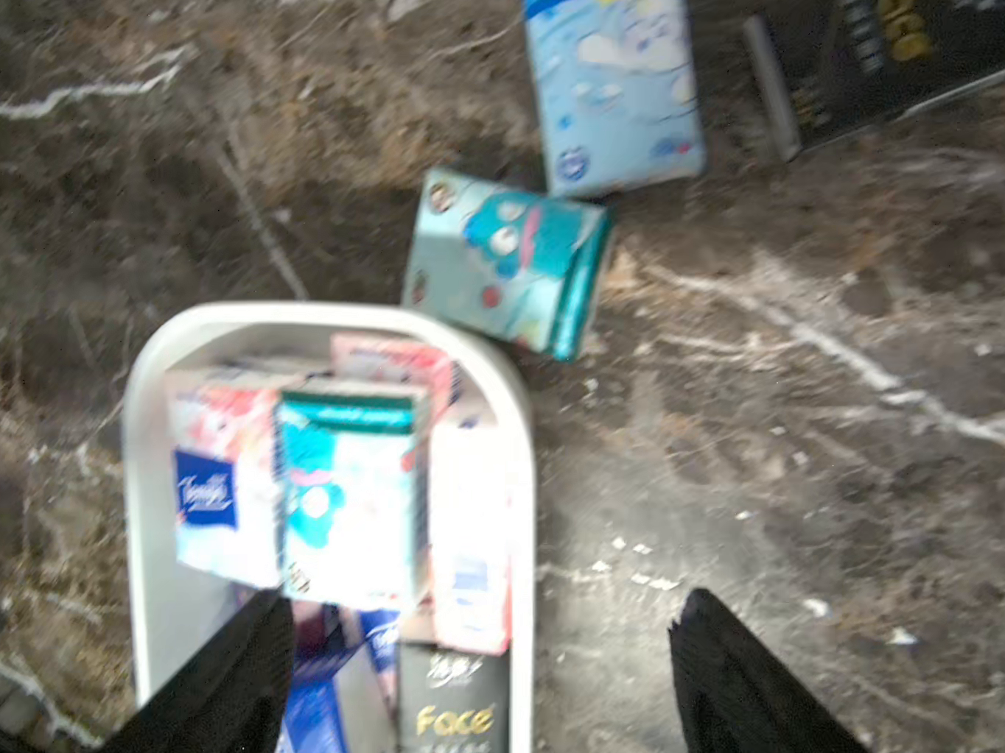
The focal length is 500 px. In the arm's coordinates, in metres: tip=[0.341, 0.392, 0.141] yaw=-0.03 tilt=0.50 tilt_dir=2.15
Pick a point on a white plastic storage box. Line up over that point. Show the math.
White plastic storage box: at (180, 600)
Going straight down, the gripper lands at: (536, 489)
Offset right in the image: about -0.152 m
Offset up in the image: about -0.066 m
Image right, in the arm's axes = (cos(yaw), sin(yaw)) = (cos(-0.03), sin(-0.03)) = (1.000, -0.030)
Image up, in the arm's axes = (-sin(yaw), cos(yaw)) = (0.030, 1.000)
Move = offset right * image right + offset up * image up = -0.152 * (1.000, -0.030) + (-0.066) * (0.030, 1.000) = (-0.154, -0.061) m
New position = tip + move = (0.341, 0.392) + (-0.154, -0.061) = (0.187, 0.331) m
Length of the move = sqrt((-0.154)^2 + (-0.061)^2) = 0.166 m
Lined up already (within 0.02 m)? 0.166 >= 0.02, so no
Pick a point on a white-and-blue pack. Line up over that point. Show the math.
White-and-blue pack: at (608, 17)
Going straight down, the gripper lands at: (536, 489)
Offset right in the image: about 0.017 m
Offset up in the image: about 0.145 m
Image right, in the arm's axes = (cos(yaw), sin(yaw)) = (cos(-0.03), sin(-0.03)) = (1.000, -0.030)
Image up, in the arm's axes = (-sin(yaw), cos(yaw)) = (0.030, 1.000)
Move = offset right * image right + offset up * image up = 0.017 * (1.000, -0.030) + 0.145 * (0.030, 1.000) = (0.021, 0.144) m
New position = tip + move = (0.341, 0.392) + (0.021, 0.144) = (0.362, 0.536) m
Length of the move = sqrt(0.021^2 + 0.144^2) = 0.146 m
Lined up already (within 0.02 m)? 0.146 >= 0.02, so no
